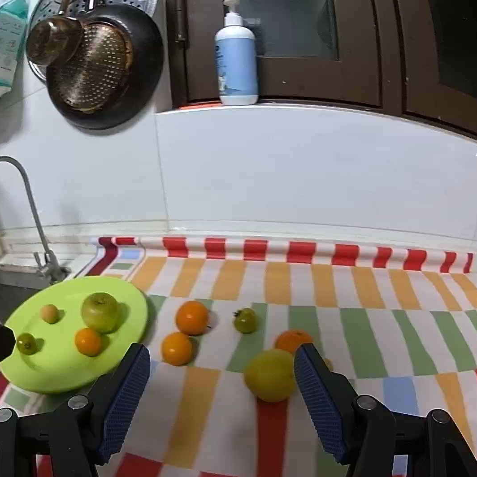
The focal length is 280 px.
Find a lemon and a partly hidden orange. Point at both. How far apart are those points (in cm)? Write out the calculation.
Lemon: pixel (268, 375), depth ~ 21.7 cm
Partly hidden orange: pixel (176, 347), depth ~ 27.1 cm
Offset in the image plane ~ 8.5 cm
Depth offset = 27.1 - 21.7 = 5.4 cm
Total distance = sqrt(offset in the image plane**2 + depth offset**2) = sqrt(8.5**2 + 5.4**2) = 10.1 cm
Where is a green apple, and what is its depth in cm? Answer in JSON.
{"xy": [99, 309], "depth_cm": 29.7}
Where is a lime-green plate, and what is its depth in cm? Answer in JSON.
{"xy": [54, 370], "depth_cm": 26.0}
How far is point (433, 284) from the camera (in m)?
0.363
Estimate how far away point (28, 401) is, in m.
0.225
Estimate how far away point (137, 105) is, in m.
0.354
